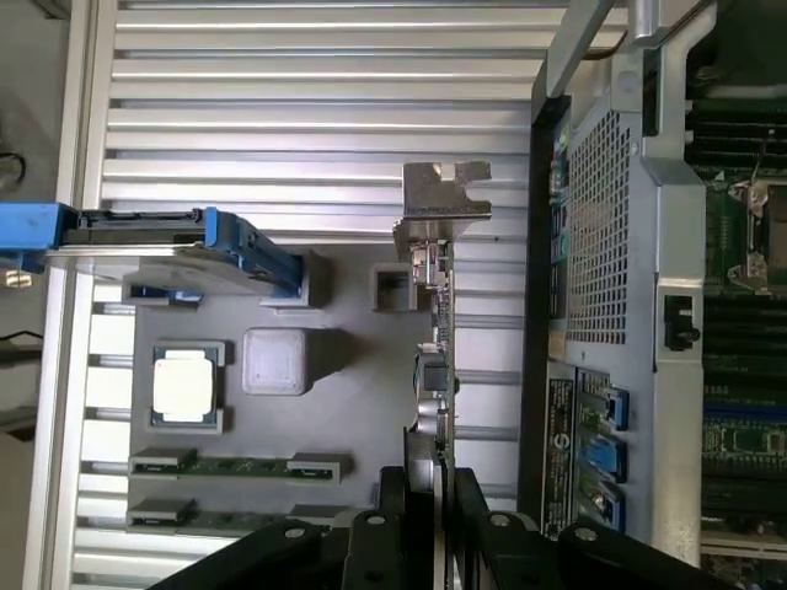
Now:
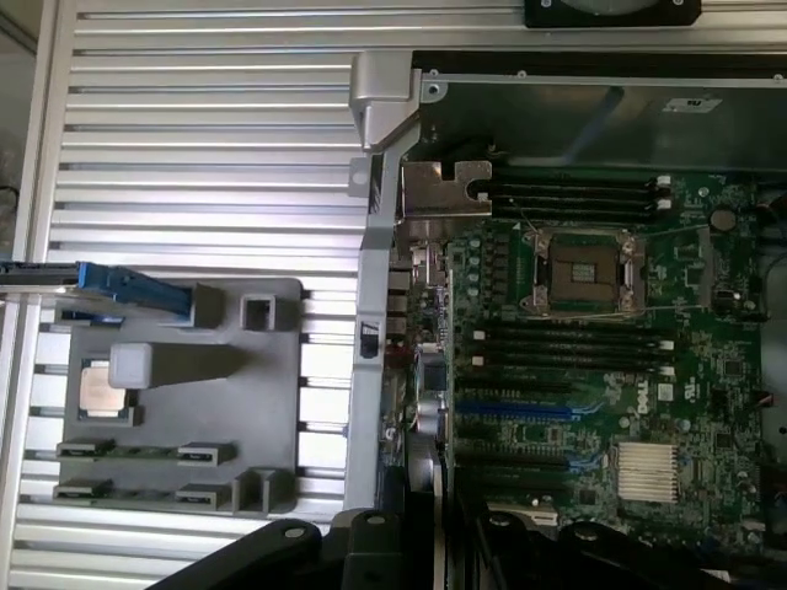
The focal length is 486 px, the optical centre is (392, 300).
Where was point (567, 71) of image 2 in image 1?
out of view
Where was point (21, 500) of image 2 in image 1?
[79, 524]
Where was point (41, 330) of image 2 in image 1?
[94, 311]
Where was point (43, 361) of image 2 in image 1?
[98, 351]
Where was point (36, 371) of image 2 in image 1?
[90, 363]
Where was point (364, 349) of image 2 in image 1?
[669, 338]
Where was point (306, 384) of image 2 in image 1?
hidden
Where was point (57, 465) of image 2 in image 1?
[123, 480]
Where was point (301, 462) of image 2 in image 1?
hidden
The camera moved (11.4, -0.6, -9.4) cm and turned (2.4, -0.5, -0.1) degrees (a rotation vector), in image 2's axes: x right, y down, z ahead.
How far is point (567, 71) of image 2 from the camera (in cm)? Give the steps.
Match in image 1: out of view, so can't triangulate
Estimated depth ≈ 27.6 cm
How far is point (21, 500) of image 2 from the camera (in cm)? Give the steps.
Match in image 1: (79, 524)
Lens distortion: small
Without the rotation = (79, 524) rotated by (-2.4, 0.5, 0.1) degrees = (78, 547)
Parallax in x = 78 − 21 = 57 px
Pixels from centre = 78 − 392 = -314 px
Depth = (focal length × move right − pixels from centre × move ahead) ÷ parallax = (486 × 11.4 − (-314) × (-9.4)) ÷ 57 = (5540.4 − 2951.6) ÷ 57 = 2588.8 ÷ 57 = 45.4 cm
